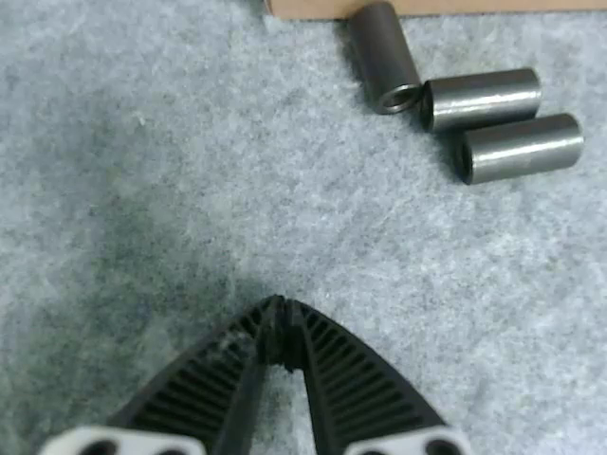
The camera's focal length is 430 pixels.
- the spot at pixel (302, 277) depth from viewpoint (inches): 5
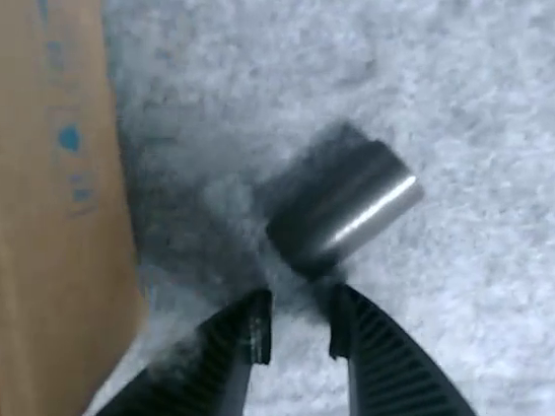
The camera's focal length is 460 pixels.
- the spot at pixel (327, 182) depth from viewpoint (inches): 5
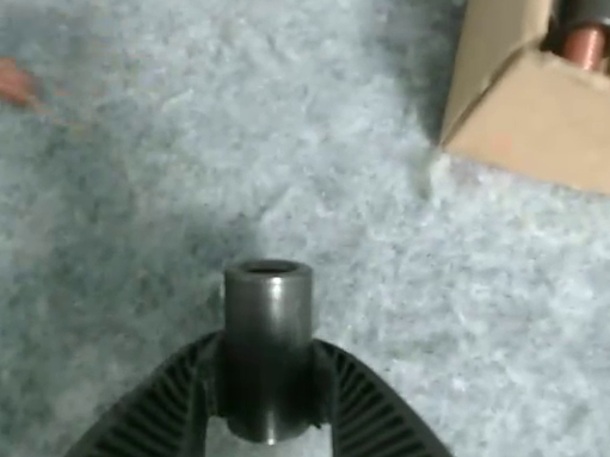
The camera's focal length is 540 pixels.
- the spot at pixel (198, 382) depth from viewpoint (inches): 4
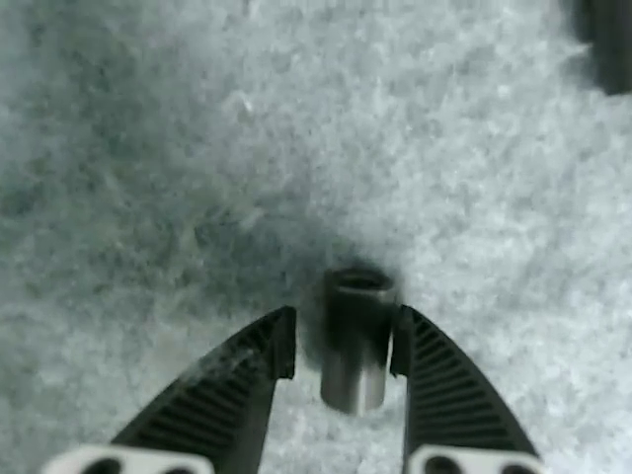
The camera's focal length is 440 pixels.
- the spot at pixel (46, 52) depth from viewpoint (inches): 5
